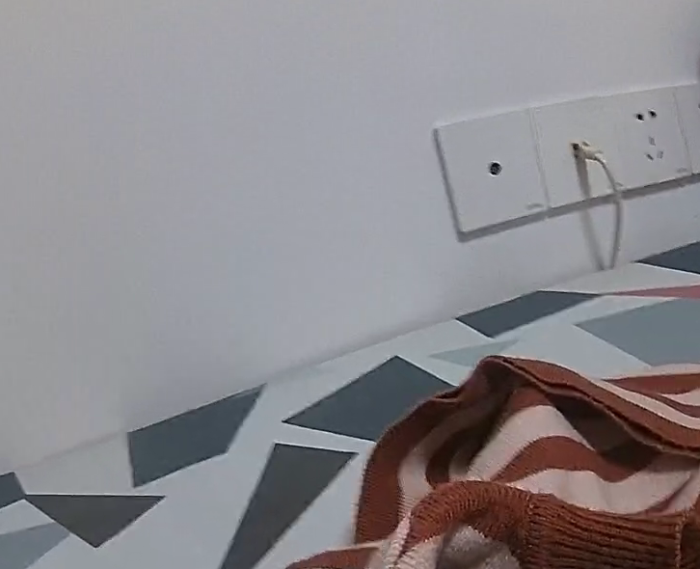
Query: If I'm looking through this camera, how far away is the point at column 113, row 152? Use a full sentence.
Result: The picture puts the point at column 113, row 152 at a depth of 511 mm.
Query: Taking depth into account, what's the distance between the point at column 97, row 192 and the point at column 180, row 344? Use a full sentence.
Result: Measured point to point, the point at column 97, row 192 and the point at column 180, row 344 are 133 mm apart.
Query: please estimate depth for the point at column 97, row 192
Use a full sentence.
Result: The point at column 97, row 192 lies at roughly 510 mm from the camera.
Query: From this vantage point, how far off is the point at column 308, row 324? Use a full sentence.
Result: The point at column 308, row 324 sits 563 mm from the camera.
